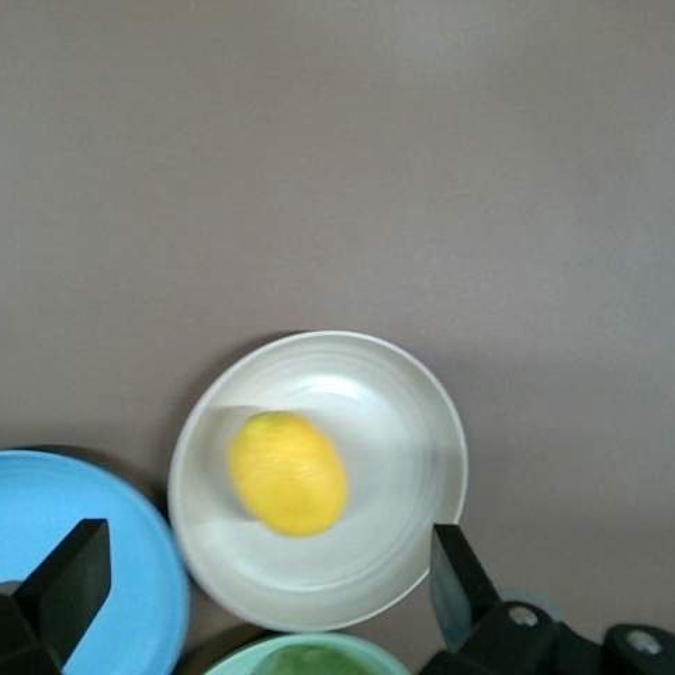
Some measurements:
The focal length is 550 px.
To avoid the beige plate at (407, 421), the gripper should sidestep left.
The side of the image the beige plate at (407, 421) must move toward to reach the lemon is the left.
